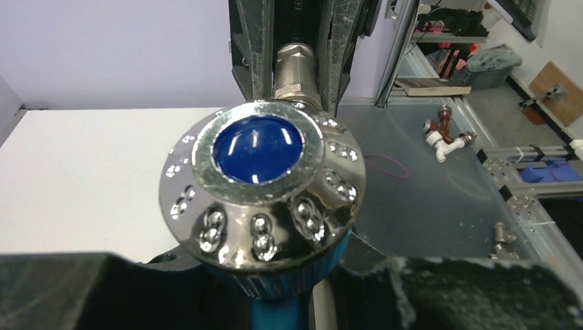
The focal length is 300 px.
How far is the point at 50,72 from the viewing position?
0.771m

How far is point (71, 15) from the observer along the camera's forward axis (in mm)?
674

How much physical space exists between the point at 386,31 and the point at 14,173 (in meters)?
0.942

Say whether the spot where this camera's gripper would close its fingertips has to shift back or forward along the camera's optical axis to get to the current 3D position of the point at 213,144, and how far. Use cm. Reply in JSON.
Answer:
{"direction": "back", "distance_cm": 10.0}

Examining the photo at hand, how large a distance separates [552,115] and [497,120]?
395mm

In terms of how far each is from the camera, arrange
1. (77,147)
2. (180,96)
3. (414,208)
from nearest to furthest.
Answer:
1. (414,208)
2. (77,147)
3. (180,96)

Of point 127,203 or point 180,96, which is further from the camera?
point 180,96

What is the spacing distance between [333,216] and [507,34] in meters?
3.288

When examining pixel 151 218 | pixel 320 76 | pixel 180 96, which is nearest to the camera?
pixel 320 76

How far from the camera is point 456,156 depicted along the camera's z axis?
0.791m

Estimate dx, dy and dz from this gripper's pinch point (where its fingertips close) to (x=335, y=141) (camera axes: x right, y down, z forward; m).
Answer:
(0.011, -0.021, -0.100)

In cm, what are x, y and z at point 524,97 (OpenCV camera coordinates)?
(191.1, -58.6, 245.8)

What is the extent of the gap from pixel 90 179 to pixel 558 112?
114.69 inches

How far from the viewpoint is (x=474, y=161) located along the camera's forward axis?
784 millimetres

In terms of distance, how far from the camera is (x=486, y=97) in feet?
8.140

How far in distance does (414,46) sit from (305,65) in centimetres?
124.9

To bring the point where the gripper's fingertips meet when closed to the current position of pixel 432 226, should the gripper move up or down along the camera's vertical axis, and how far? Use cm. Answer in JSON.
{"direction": "down", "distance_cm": 11.0}

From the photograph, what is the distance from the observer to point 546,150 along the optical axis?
0.793 metres

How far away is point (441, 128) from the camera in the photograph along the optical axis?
81.2 cm

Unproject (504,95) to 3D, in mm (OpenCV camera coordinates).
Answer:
(1780, -624, 2517)

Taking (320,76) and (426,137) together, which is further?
(426,137)

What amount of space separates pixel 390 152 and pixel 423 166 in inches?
3.47

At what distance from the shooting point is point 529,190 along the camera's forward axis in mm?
716

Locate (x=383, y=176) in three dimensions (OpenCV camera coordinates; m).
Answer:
(0.214, 0.019, 0.727)

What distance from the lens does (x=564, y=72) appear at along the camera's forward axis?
2.150 m

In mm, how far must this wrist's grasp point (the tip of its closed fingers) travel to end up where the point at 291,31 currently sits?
102
